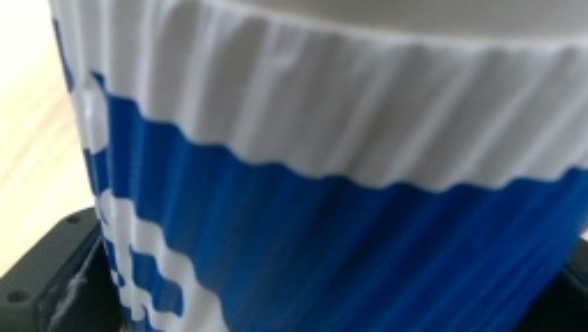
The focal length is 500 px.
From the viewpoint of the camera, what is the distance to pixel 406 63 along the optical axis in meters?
0.04

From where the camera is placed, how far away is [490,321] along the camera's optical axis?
0.211 ft

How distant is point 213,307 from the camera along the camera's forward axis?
59 millimetres

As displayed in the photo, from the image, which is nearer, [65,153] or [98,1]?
[98,1]

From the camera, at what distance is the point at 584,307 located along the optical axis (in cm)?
7.3

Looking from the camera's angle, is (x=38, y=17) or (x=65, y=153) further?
(x=38, y=17)

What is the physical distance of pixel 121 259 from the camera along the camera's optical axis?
0.212 feet

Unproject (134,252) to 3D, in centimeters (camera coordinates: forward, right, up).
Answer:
(6.0, -2.0, -1.1)

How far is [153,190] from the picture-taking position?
0.05m

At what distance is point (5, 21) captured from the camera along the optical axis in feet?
1.13

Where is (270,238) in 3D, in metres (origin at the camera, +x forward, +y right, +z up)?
(0.050, -0.002, -0.007)

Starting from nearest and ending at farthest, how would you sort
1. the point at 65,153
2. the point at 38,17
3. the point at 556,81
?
1. the point at 556,81
2. the point at 65,153
3. the point at 38,17

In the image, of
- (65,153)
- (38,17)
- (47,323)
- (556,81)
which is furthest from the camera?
(38,17)

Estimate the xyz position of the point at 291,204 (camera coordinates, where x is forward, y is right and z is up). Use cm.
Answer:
(4.7, 0.0, -0.4)

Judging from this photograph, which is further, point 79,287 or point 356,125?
point 79,287

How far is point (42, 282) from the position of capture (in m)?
0.07

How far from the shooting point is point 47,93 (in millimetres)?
326

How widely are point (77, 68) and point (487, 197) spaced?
4.2 cm

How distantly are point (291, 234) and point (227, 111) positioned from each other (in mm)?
14

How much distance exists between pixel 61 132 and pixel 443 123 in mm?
319
